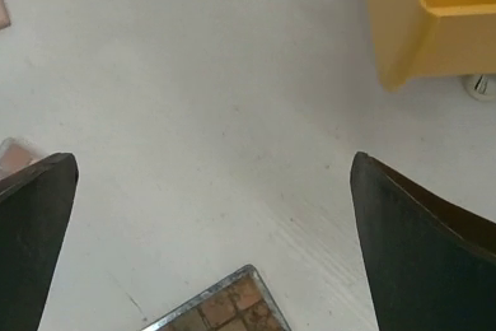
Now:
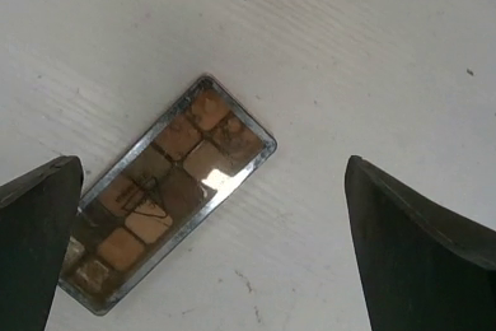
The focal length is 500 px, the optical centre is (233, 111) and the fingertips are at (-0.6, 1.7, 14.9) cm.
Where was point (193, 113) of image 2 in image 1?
[234, 292]
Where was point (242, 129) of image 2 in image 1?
[268, 315]
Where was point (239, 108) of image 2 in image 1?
[269, 296]
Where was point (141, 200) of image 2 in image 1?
out of view
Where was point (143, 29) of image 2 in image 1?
[217, 225]
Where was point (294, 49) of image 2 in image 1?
[321, 265]
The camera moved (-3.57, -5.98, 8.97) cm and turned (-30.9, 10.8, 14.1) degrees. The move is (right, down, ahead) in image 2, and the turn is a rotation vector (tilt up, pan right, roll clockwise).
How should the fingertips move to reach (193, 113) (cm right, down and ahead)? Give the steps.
Same point in image 1: (234, 292)
Lens distortion: small
Without the rotation = (234, 292) rotated by (30.9, -10.8, -14.1) degrees = (149, 23)
Parallax in y = 23 - 113 = -90 px
Pixels from centre = 23 - 111 = -88 px
Depth = (focal length · move down - pixels from centre · move ahead) / parallax = (500 · (-5.98) - (-88) · 8.97) / (-90) = (-2990 - (-789.36)) / (-90) = -2200.64 / (-90) = 24.5 cm
Right of the camera = (x - centre x) · depth / focal length = (193 - 233) · 24.5 / 500 = -2.0 cm
Down from the camera = (y - centre y) · depth / focal length = (113 - 111) · 24.5 / 500 = 0.1 cm
Offset = (right, down, depth) - fingertips = (-2.0, 0.1, 24.5) - (-0.6, 1.7, 14.9) = (-1.4, -1.6, 9.6) cm
Between the fingers? no
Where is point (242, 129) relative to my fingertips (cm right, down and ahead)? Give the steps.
Same point in image 1: (268, 315)
Lens distortion: small
Without the rotation = (268, 315) rotated by (30.9, -10.8, -14.1) degrees = (186, 34)
Parallax in y = 34 - 129 = -95 px
Pixels from centre = 34 - 111 = -77 px
Depth = (focal length · move down - pixels from centre · move ahead) / parallax = (500 · (-5.98) - (-77) · 8.97) / (-95) = (-2990 - (-690.69)) / (-95) = -2299.31 / (-95) = 24.2 cm
Right of the camera = (x - centre x) · depth / focal length = (242 - 233) · 24.2 / 500 = 0.4 cm
Down from the camera = (y - centre y) · depth / focal length = (129 - 111) · 24.2 / 500 = 0.9 cm
Offset = (right, down, depth) - fingertips = (0.4, 0.9, 24.2) - (-0.6, 1.7, 14.9) = (1.0, -0.8, 9.3) cm
Between the fingers? no
